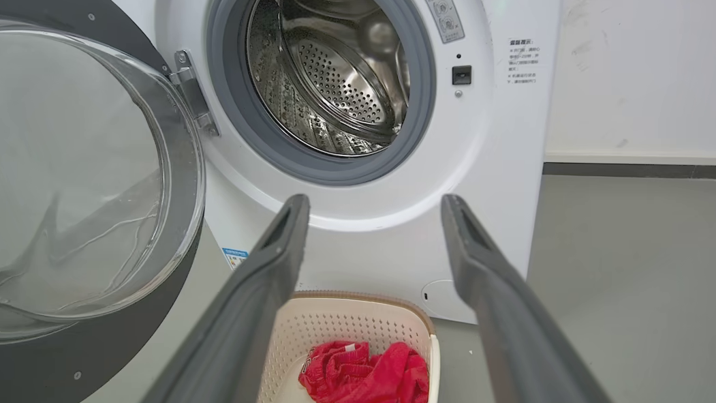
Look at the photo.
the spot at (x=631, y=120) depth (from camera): 84.7 cm
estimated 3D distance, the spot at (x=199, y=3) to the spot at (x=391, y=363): 59.7 cm
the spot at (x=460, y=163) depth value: 45.7 cm
